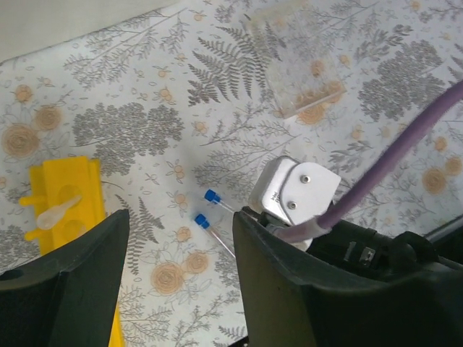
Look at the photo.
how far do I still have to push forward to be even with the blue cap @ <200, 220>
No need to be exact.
About 12 centimetres, forward only.
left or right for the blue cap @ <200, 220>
It's right for the blue cap @ <200, 220>.
